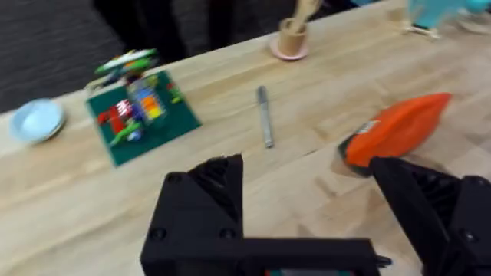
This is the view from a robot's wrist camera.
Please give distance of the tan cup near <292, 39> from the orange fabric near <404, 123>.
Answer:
~28.0 centimeters
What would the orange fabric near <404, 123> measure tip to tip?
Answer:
~19.3 centimeters
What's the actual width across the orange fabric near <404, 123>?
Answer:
~8.0 centimeters
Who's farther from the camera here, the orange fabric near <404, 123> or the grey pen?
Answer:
The grey pen
